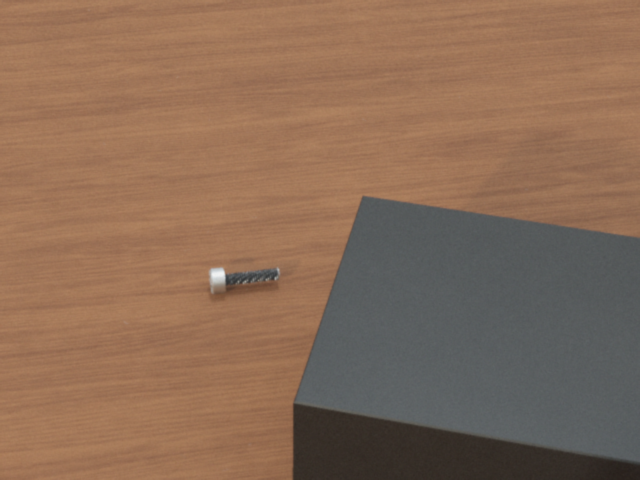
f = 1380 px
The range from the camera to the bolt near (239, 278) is 81.2 cm.
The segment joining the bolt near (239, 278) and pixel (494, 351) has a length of 21.3 cm.
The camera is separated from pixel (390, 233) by 71.2 cm.
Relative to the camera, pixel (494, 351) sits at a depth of 64.6 cm.
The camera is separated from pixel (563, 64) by 101.7 cm.
